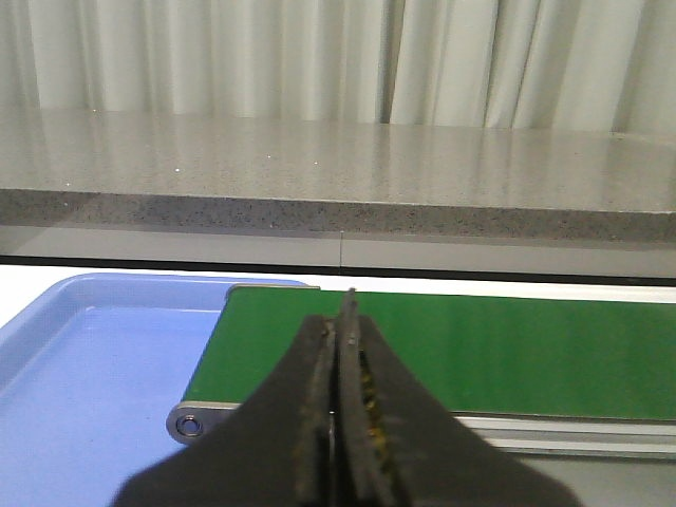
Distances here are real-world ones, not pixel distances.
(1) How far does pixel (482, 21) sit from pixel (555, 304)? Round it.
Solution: around 85 centimetres
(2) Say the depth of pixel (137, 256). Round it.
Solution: around 63 centimetres
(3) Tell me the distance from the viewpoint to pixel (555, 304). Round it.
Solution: around 43 centimetres
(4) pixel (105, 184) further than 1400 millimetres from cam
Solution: no
